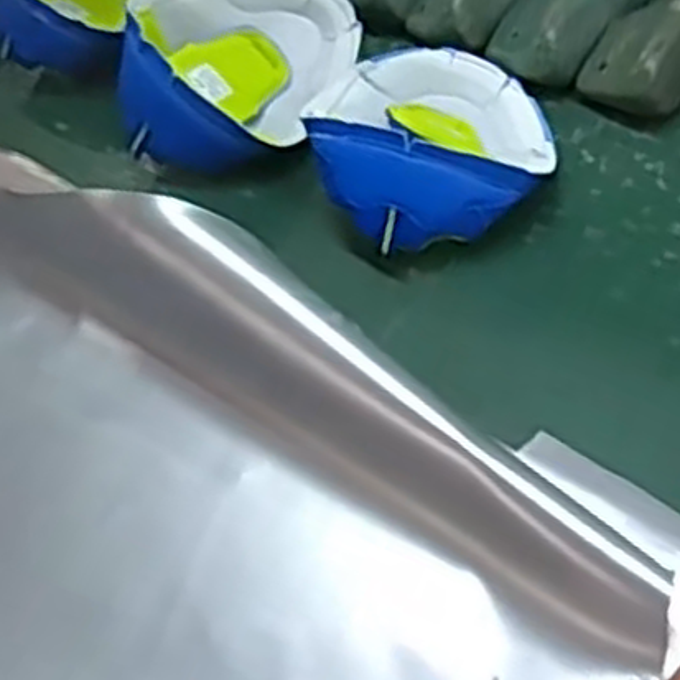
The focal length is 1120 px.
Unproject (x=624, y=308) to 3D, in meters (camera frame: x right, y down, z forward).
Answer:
(0.196, -0.021, 0.754)

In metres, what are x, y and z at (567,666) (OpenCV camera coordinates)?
(0.116, 0.166, 0.572)

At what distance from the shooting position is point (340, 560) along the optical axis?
64.2 cm

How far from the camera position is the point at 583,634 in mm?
576

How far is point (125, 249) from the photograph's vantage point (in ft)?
2.50

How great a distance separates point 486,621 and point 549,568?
0.142ft

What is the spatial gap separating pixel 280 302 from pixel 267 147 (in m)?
0.27

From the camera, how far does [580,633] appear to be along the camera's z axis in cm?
57.6

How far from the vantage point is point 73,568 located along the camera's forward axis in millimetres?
694

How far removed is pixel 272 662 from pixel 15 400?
0.29 m

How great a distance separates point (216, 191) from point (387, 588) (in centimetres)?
41.4

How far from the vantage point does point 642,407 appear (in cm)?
69.6

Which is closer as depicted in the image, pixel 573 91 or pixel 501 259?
pixel 501 259

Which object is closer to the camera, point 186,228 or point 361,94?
point 186,228

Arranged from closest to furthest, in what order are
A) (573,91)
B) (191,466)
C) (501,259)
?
(191,466)
(501,259)
(573,91)

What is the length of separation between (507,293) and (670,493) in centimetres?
20.0

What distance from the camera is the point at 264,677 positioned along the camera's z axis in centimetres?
60.9

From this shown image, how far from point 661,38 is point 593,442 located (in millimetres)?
348

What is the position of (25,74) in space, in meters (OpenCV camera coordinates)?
(-0.295, -0.251, 1.080)

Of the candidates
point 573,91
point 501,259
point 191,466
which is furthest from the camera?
point 573,91

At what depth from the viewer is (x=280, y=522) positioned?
668 millimetres

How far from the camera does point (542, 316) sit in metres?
0.77
